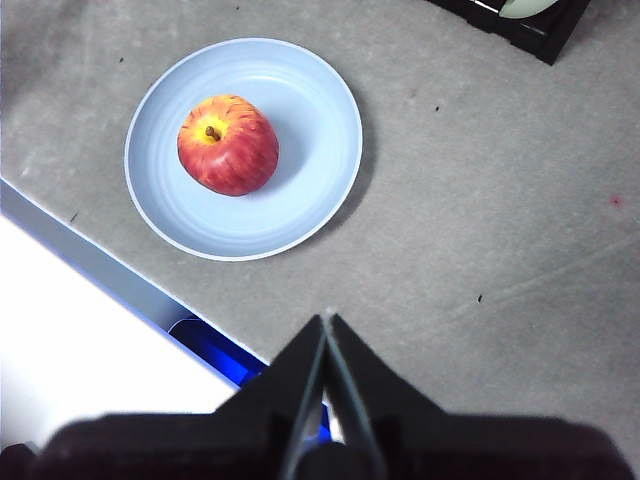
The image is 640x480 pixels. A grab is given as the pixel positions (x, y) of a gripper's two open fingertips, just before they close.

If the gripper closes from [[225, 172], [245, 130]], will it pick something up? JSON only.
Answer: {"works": false, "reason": "too_narrow"}

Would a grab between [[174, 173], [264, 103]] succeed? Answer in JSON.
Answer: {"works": true}

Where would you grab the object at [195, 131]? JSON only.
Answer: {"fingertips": [[183, 184], [277, 117]]}

